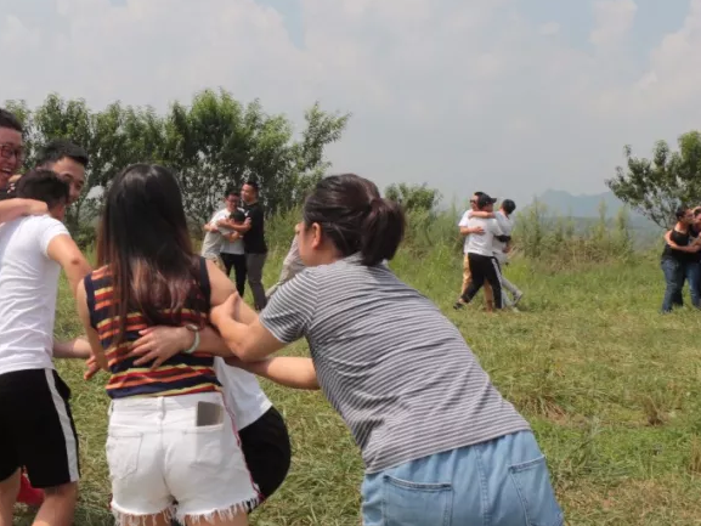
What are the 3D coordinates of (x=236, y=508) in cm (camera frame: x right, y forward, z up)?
(-30, 246, -64)

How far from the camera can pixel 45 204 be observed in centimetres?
303

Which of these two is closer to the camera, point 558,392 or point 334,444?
point 334,444

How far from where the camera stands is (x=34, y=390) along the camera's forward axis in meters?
2.87

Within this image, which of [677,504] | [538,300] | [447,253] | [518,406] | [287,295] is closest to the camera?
[287,295]

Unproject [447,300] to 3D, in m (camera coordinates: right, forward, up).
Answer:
(1.33, 13.19, -0.51)

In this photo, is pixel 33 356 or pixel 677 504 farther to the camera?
pixel 677 504

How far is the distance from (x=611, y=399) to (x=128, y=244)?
16.7ft

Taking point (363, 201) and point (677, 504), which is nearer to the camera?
point (363, 201)

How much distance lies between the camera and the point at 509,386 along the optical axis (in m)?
6.79

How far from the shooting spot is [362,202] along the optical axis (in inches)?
92.5

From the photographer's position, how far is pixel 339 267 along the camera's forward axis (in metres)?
2.33

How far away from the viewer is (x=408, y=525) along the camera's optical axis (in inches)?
82.6

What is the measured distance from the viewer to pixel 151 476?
2386 mm

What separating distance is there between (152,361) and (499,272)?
990 cm

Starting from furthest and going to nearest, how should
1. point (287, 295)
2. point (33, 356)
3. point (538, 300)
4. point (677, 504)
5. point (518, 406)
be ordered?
point (538, 300), point (518, 406), point (677, 504), point (33, 356), point (287, 295)

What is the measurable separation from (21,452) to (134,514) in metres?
0.67

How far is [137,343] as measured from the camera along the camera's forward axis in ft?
7.89

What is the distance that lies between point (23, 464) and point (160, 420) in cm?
84

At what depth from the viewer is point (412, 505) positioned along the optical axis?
6.85 feet

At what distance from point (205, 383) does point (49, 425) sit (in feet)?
2.49

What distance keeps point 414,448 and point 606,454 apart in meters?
3.43

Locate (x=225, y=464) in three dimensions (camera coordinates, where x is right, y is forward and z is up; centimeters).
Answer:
(-32, 242, -52)
